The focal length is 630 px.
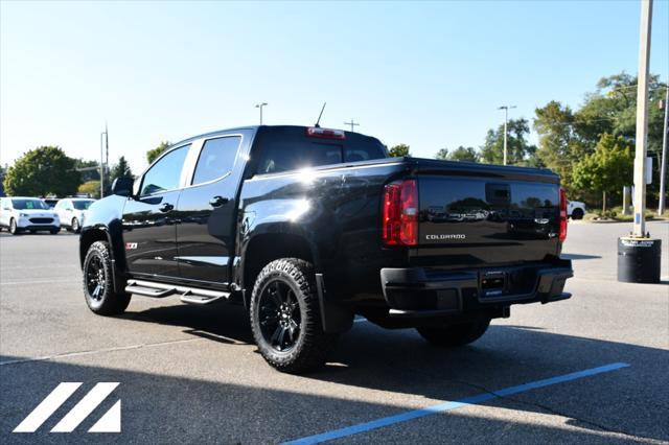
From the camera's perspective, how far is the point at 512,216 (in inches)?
188

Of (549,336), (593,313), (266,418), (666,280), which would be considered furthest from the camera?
(666,280)

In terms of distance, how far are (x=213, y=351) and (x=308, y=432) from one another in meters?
2.29

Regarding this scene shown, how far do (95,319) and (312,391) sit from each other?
3830 millimetres

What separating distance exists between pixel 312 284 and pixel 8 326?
3.92 m

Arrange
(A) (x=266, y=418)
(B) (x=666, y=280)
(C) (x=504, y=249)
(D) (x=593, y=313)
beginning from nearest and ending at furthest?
(A) (x=266, y=418), (C) (x=504, y=249), (D) (x=593, y=313), (B) (x=666, y=280)

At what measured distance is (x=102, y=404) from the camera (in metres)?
4.11

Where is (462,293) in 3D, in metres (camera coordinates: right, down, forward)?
(0.87, 0.48, 4.25)

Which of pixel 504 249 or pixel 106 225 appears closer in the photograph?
pixel 504 249

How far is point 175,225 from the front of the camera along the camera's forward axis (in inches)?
245

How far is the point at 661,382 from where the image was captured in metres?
4.67

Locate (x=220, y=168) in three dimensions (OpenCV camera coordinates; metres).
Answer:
(-1.08, -0.51, 5.91)

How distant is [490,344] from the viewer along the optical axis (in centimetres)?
612

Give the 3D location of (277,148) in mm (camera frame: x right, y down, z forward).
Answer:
(-521, -674, 5719)

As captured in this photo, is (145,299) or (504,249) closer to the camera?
(504,249)

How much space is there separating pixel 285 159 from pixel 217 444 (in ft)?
9.63

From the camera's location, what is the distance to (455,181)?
14.4 ft

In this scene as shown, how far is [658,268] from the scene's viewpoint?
10648 mm

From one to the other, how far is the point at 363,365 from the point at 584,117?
265ft

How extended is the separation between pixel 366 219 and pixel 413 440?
148cm

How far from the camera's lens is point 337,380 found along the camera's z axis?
187 inches

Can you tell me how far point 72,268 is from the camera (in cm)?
1318

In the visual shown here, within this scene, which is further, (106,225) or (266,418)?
(106,225)
